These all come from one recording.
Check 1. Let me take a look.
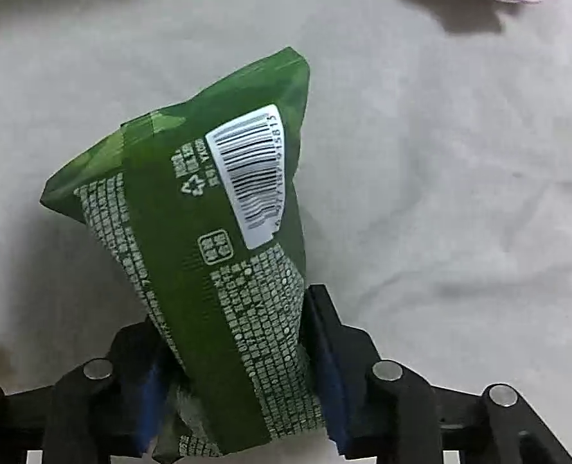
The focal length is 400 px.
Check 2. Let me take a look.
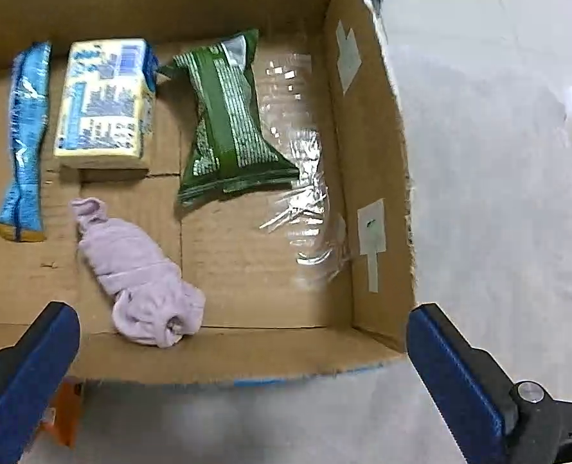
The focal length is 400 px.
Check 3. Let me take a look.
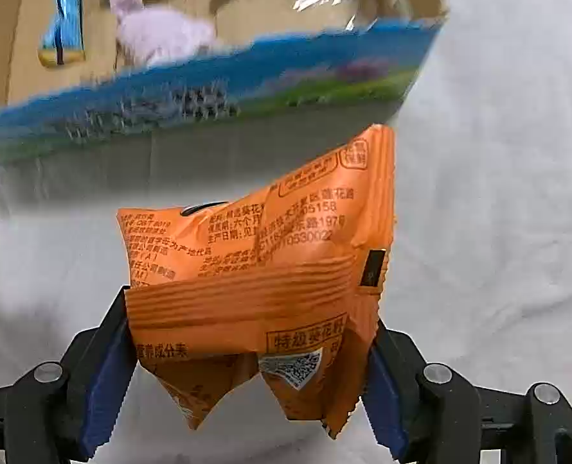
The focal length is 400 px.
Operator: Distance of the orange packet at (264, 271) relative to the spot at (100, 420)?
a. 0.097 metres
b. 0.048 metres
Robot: b.
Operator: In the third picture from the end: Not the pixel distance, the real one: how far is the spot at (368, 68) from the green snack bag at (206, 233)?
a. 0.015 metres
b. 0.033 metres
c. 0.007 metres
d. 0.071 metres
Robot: d.
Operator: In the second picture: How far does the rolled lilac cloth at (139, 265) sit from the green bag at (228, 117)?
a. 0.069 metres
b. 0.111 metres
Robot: b.
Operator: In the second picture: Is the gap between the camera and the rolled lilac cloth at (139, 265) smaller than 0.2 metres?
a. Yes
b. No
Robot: b.
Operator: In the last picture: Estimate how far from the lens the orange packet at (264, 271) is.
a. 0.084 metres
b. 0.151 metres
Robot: a.
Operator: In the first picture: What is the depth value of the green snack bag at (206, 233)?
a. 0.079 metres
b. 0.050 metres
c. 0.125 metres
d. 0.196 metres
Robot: a.
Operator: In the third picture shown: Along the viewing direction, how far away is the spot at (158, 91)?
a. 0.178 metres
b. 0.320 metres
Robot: a.
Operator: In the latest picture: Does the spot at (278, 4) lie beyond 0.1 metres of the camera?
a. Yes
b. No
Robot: a.
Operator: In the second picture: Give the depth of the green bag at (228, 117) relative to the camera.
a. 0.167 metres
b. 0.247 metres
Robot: b.
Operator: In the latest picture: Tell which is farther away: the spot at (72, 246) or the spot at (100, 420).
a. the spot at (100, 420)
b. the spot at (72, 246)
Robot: b.
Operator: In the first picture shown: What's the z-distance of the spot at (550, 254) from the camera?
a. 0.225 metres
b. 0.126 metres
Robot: b.
